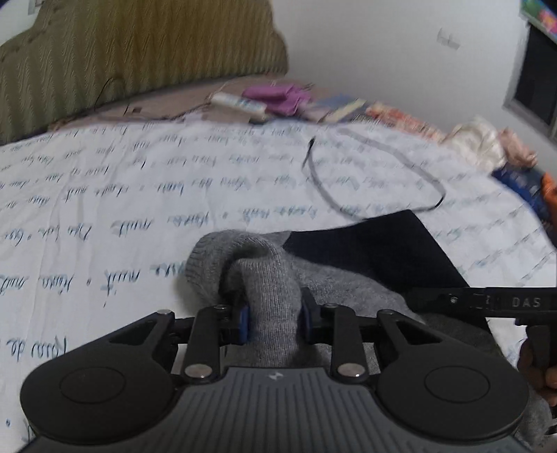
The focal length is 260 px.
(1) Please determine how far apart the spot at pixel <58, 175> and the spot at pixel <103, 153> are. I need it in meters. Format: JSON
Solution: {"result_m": 0.082}
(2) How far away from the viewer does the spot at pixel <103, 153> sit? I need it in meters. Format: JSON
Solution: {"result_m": 0.328}
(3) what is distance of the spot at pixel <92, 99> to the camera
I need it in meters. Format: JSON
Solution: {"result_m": 0.611}
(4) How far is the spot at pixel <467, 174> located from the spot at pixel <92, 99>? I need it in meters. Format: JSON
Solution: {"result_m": 1.080}
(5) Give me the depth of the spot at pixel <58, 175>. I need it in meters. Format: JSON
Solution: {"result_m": 0.273}
